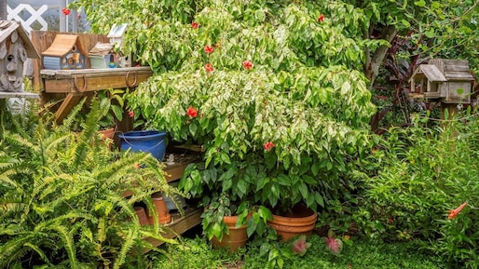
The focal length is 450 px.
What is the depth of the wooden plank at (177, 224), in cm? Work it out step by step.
Opposite edges: (148, 242), (202, 211)
True size ≈ 44.0 cm
Size in pixels = √((202 − 148)² + (242 − 211)²) = 62 px
Distance = focal length × true size / size in pixels = 450 × 44.0 / 62 = 319.4 cm
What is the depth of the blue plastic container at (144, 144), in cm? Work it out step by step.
Opposite edges: (118, 137), (166, 144)
True size ≈ 33.5 cm
Size in pixels = √((166 − 118)² + (144 − 137)²) = 49 px
Distance = focal length × true size / size in pixels = 450 × 33.5 / 49 = 307.7 cm
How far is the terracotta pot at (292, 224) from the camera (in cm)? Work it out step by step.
Opposite edges: (271, 228), (316, 212)
True size ≈ 32.9 cm
Size in pixels = √((316 − 271)² + (228 − 212)²) = 48 px
Distance = focal length × true size / size in pixels = 450 × 32.9 / 48 = 308.4 cm
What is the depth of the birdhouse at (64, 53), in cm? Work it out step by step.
Opposite edges: (41, 54), (87, 54)
True size ≈ 30.1 cm
Size in pixels = 87 − 41 = 46 px
Distance = focal length × true size / size in pixels = 450 × 30.1 / 46 = 294.5 cm
